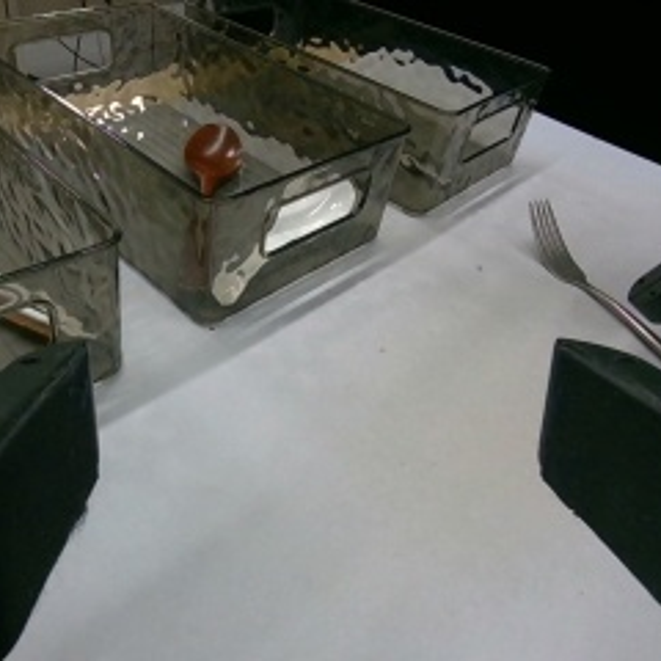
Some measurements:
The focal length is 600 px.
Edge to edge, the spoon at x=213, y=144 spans 3.8 cm.
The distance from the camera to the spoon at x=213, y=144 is 40.3 cm.
